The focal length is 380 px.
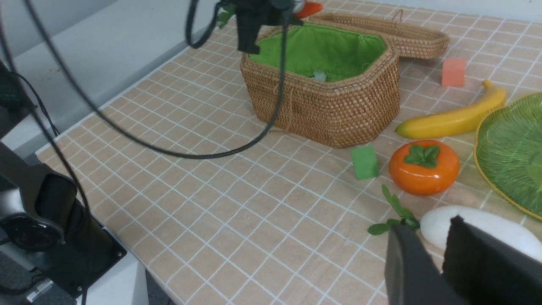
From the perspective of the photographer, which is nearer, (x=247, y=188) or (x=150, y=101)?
(x=247, y=188)

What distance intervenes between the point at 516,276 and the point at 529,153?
549mm

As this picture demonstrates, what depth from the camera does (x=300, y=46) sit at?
0.732 m

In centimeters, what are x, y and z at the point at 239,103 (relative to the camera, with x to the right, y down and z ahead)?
(-8.3, -11.8, 80.2)

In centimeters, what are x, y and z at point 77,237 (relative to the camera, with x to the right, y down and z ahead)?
(-27.8, 10.7, 53.2)

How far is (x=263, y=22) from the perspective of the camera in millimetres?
454

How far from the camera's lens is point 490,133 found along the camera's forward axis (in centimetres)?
55.8

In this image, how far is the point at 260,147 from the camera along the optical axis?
68.8 cm

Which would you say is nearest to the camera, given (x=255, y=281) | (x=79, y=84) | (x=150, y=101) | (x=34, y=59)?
(x=255, y=281)

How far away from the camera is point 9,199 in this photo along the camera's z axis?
0.452m

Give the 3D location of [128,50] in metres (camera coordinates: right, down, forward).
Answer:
(-0.447, -0.322, 1.140)

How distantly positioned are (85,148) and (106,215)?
0.233 m

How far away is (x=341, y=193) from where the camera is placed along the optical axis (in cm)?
57.4

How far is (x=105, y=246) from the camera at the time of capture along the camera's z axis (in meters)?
0.579

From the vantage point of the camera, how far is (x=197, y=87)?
0.890 metres

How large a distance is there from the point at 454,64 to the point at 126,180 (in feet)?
2.044

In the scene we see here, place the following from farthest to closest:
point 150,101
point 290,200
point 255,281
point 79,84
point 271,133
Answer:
point 79,84
point 150,101
point 271,133
point 290,200
point 255,281

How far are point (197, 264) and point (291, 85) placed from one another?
0.984 ft

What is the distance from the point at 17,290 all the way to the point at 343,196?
1.644ft

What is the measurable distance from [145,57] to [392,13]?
26.25 inches

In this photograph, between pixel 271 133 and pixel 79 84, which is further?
pixel 79 84

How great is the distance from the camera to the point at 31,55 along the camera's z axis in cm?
130.9

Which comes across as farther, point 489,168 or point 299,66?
point 299,66
